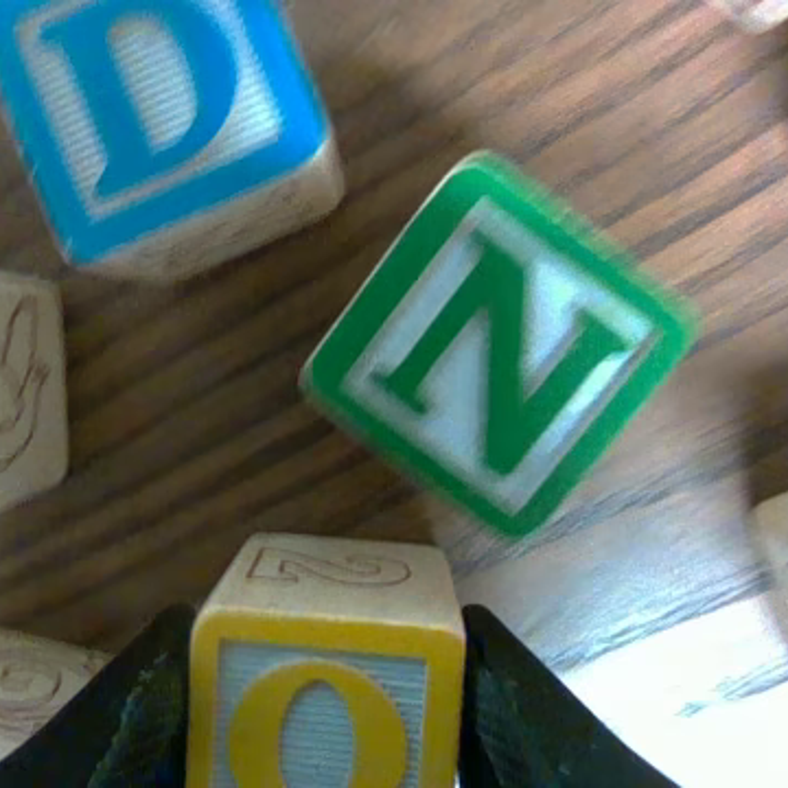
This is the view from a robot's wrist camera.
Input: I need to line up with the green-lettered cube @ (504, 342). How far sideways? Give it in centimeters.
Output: 2.0 cm right.
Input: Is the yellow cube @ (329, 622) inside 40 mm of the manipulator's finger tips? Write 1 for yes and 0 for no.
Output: 1
